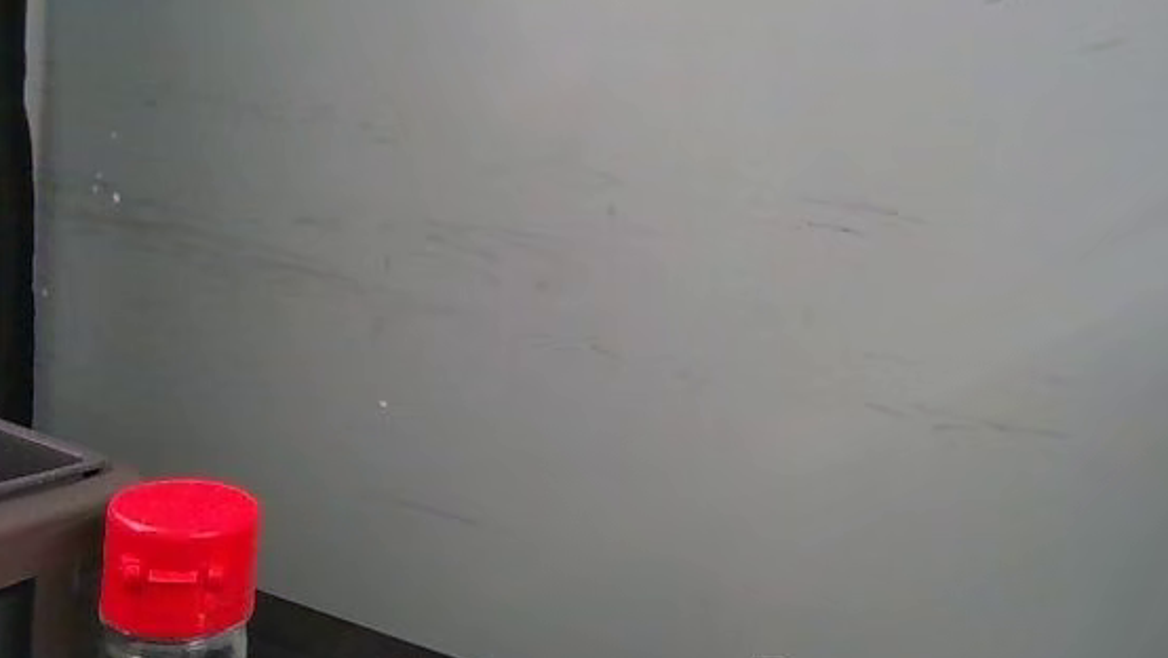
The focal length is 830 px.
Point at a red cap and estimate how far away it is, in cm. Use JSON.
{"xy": [178, 583], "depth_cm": 15.1}
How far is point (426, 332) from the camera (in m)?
0.740
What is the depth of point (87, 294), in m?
0.847
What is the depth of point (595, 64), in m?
0.656
